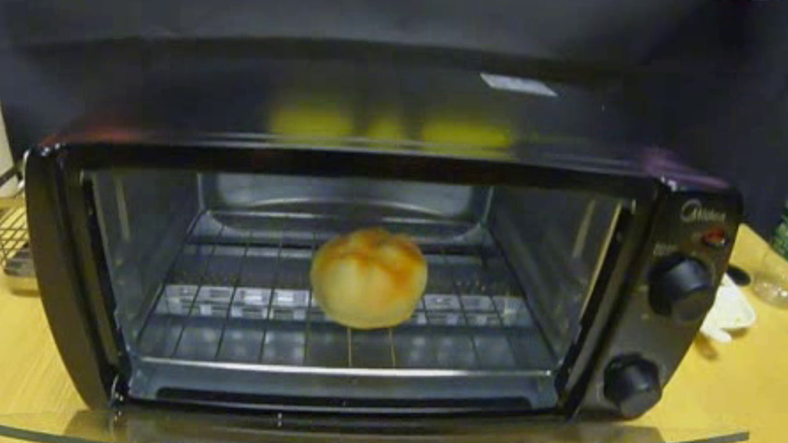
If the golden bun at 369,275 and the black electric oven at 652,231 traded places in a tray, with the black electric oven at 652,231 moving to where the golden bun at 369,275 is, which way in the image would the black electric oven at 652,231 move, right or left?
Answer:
left
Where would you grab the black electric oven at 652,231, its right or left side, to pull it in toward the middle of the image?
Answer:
left
